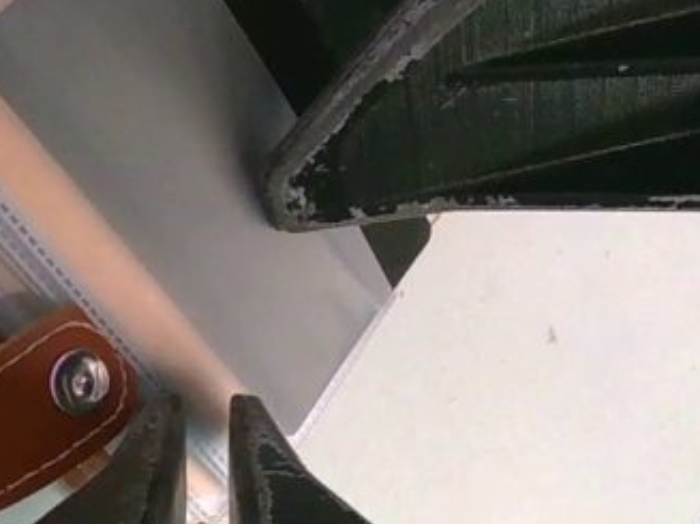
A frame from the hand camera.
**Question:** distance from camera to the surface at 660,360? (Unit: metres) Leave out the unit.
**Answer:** 0.294

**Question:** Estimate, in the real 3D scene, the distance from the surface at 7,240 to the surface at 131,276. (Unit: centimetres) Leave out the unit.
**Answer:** 2.0

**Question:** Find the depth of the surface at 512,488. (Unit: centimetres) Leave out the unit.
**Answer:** 23.8

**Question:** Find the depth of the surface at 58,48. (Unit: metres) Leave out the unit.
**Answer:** 0.131

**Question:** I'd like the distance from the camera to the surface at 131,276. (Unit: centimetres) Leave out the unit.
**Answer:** 13.8

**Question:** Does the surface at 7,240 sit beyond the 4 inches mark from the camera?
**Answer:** yes

